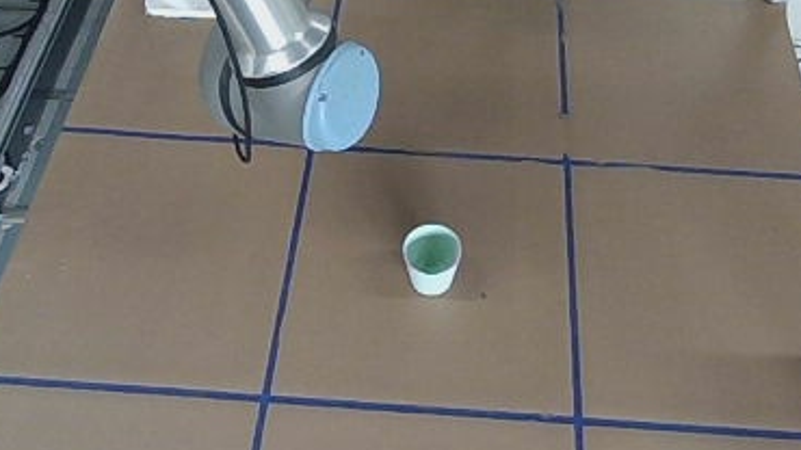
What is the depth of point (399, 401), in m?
1.020
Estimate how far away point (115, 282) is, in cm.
111.8
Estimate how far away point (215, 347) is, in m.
1.062
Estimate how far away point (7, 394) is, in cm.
102.6
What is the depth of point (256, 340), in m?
1.065
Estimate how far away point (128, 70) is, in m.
1.346
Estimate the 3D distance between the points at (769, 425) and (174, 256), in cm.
82.5
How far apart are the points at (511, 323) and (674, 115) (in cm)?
46.6
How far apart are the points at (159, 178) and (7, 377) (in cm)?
34.6
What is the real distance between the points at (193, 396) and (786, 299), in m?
0.807
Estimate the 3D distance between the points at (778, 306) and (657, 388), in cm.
22.0
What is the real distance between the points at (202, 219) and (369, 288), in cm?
27.2
